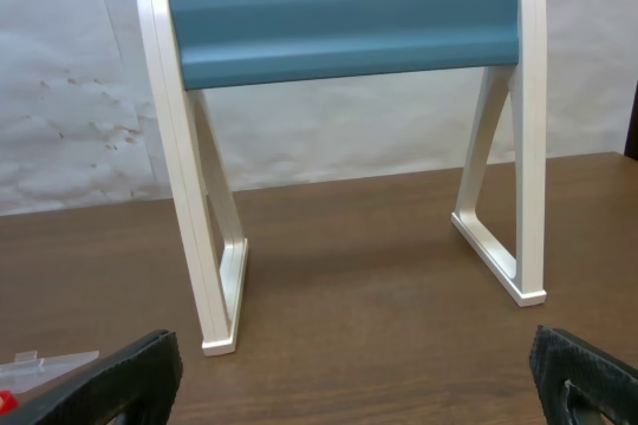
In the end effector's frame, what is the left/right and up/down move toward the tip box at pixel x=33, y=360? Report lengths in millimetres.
left 277 mm / down 186 mm
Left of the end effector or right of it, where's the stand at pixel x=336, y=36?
left
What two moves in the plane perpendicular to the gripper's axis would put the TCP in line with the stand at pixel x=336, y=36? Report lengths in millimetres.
left 21 mm / up 58 mm
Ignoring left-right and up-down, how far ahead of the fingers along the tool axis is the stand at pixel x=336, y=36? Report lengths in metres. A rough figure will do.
0.25 m
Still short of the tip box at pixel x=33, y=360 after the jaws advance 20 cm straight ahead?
no
